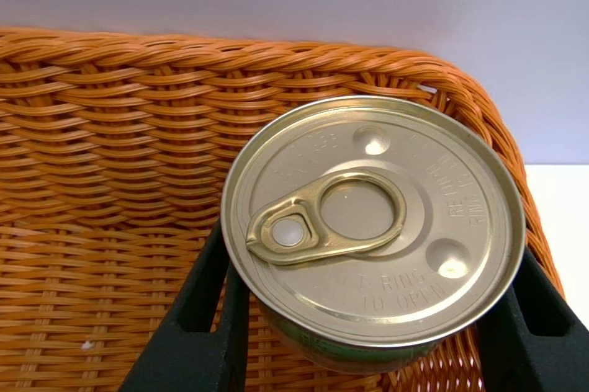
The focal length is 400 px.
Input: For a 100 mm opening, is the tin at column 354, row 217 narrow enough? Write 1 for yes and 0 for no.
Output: 1
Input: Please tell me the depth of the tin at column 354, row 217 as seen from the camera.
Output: ~9.7 cm
